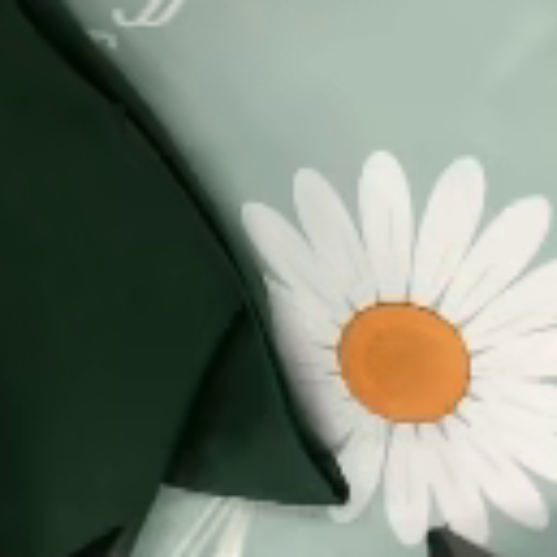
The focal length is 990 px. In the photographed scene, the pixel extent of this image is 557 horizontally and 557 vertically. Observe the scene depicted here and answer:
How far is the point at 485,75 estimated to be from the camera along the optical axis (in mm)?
255

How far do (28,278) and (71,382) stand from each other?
0.039 m

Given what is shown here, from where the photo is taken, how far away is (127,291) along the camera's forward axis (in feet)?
1.033

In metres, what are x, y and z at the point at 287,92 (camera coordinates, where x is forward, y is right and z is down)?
(0.274, 0.002, -0.050)

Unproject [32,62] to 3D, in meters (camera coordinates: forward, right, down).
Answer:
(0.293, -0.071, -0.062)

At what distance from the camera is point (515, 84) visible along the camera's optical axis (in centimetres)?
25.3

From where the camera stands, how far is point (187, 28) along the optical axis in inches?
10.86

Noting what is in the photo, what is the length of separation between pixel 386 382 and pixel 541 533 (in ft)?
0.228

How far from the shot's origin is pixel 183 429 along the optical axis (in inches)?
12.87

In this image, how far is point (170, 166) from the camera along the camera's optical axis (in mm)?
291

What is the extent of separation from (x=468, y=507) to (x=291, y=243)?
102 mm

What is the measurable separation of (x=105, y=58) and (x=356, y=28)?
0.236 feet

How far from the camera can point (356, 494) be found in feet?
1.058

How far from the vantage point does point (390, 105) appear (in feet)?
0.872

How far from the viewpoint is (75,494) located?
35.2 centimetres

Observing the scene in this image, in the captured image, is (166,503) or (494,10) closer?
(494,10)

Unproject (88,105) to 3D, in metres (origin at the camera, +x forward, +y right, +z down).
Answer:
(0.292, -0.055, -0.050)

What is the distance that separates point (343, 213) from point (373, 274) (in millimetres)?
20

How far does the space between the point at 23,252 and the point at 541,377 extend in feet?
0.551
